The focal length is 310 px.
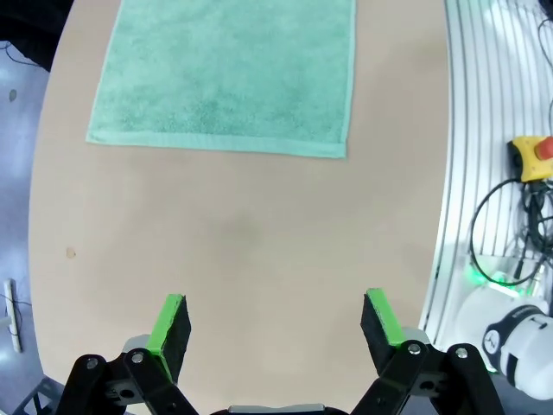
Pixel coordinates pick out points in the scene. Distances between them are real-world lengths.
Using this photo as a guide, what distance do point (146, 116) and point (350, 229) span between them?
0.964 ft

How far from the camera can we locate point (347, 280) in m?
0.37

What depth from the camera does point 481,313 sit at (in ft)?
1.40

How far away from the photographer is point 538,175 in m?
0.41

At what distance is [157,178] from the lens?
0.37 meters

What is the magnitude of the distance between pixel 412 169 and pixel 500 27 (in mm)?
476

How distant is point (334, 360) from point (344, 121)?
303 mm

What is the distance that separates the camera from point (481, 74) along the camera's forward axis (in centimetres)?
47.0

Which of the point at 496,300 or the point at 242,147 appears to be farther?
the point at 496,300

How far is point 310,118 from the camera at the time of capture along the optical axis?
35.8cm

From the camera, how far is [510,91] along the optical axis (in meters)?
0.47

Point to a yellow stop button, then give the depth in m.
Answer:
[532, 156], 0.414 m

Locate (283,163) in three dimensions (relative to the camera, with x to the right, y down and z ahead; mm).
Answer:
(10, -58, 364)

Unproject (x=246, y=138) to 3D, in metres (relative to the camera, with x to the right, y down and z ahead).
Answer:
(-0.034, -0.088, 0.364)

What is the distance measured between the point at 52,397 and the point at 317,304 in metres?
2.09

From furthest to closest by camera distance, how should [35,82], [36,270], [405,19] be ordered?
[35,82] > [36,270] > [405,19]

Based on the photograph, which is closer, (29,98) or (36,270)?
(36,270)

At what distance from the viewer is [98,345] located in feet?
1.30
